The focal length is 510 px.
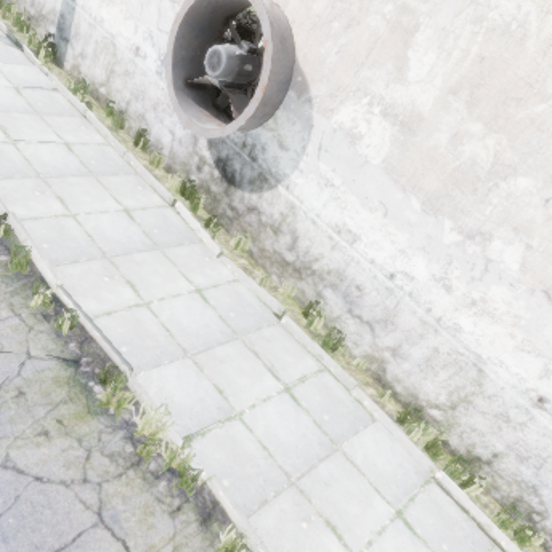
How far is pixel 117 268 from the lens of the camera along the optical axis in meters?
7.14

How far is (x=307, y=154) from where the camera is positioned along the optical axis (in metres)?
8.19

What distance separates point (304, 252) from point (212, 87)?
3536 mm

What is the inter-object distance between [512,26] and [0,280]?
6544mm

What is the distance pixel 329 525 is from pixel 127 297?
377 cm

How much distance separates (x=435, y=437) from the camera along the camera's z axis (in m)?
7.42

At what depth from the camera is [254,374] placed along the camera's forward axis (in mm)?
6829

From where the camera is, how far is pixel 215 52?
26.4 ft

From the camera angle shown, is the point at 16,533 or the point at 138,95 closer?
the point at 16,533

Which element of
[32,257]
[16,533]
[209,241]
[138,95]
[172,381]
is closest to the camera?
[16,533]

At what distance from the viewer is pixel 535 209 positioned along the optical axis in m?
6.52

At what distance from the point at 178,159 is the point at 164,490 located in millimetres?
6651

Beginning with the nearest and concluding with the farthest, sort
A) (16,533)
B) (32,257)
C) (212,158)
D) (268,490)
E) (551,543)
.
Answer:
(16,533) → (268,490) → (32,257) → (551,543) → (212,158)

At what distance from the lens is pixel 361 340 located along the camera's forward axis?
8102 mm

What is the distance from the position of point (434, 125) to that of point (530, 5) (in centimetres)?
148

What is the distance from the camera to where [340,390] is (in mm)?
7474

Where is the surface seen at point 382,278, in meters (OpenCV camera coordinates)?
(1.48, 0.07, 7.75)

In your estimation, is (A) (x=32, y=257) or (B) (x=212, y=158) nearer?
(A) (x=32, y=257)

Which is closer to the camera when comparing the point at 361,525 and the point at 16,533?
the point at 16,533

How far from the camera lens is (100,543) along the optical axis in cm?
416

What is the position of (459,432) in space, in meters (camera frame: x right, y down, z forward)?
(2.50, 2.21, 7.41)

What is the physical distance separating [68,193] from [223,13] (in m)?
3.90

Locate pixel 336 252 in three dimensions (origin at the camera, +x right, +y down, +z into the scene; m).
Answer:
(0.86, -0.32, 8.14)
